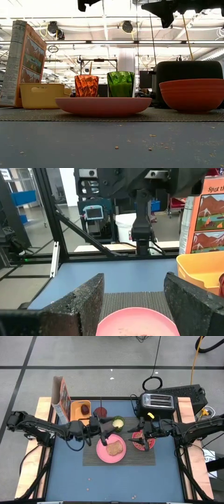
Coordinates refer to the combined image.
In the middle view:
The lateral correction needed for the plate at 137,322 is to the right.
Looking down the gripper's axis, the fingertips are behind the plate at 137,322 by 18.4 cm.
